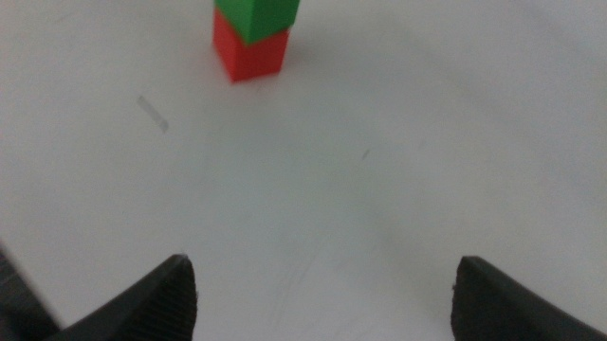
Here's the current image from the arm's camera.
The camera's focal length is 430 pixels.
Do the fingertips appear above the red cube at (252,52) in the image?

no

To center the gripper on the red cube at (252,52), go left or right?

left

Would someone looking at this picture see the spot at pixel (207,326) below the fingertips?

yes

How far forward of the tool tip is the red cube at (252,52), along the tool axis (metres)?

0.285 m

